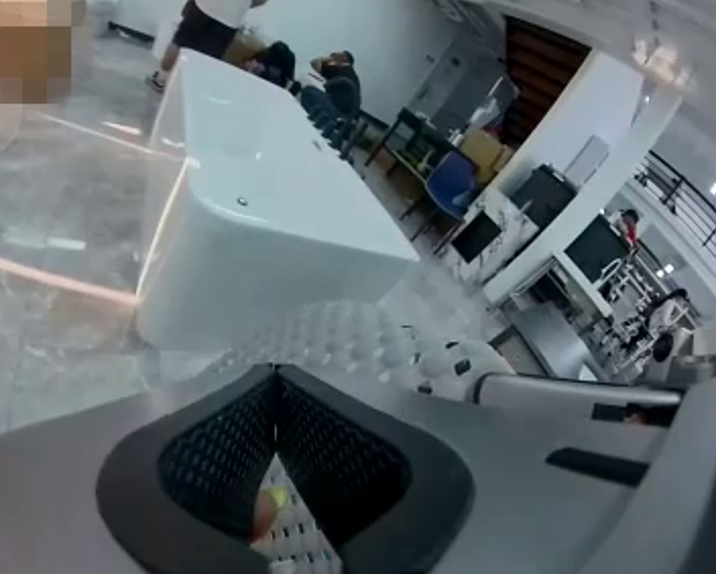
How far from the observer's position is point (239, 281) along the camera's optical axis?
70.3 centimetres

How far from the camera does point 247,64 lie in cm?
245.1

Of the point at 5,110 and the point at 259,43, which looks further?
the point at 259,43

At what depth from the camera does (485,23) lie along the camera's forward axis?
3.595 meters

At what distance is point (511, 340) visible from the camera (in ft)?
2.020

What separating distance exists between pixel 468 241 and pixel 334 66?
2.312m

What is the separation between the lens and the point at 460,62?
448.1 centimetres

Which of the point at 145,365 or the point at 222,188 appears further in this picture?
the point at 222,188

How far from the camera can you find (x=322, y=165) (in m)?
1.248

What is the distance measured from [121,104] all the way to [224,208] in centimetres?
180.4

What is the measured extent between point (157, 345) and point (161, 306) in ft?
0.606

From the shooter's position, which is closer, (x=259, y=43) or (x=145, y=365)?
(x=145, y=365)

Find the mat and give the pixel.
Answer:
(367, 347)

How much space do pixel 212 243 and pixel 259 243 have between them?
0.100 metres

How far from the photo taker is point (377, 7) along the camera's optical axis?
3296mm

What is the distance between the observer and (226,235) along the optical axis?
1.860ft

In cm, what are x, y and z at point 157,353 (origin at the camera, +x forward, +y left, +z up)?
(81.9, 58.8, -23.0)

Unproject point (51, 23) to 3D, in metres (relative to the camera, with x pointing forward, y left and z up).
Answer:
(0.672, 1.501, 1.302)
